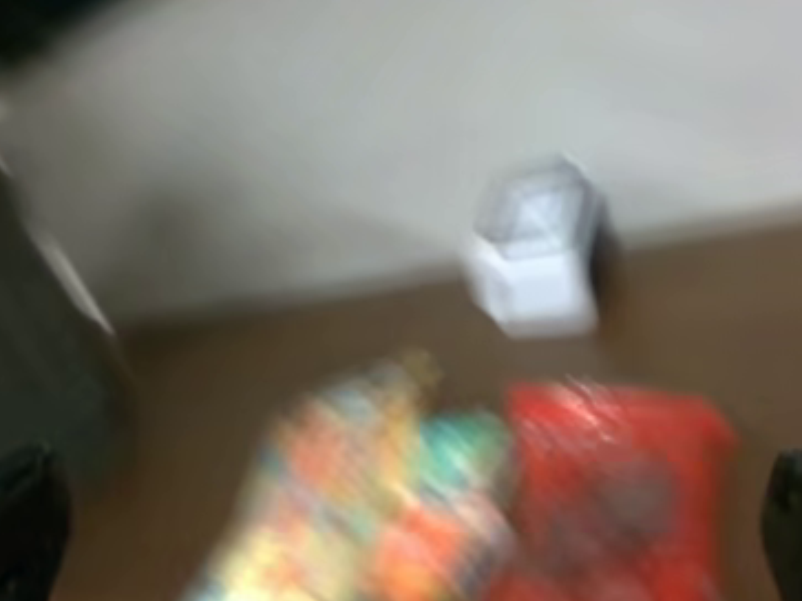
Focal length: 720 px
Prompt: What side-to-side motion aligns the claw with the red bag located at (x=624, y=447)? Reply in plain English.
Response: The side-to-side move that centers the gripper on the red bag is 4.0 inches to the right.

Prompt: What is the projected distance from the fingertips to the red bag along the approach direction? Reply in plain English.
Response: The approach depth from the fingertips to the red bag is about 8.0 inches.

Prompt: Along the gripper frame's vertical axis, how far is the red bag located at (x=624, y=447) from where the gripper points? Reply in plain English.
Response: The up/down move of the end effector in its own frame that lines it up with the red bag located at (x=624, y=447) is 7.0 inches down.

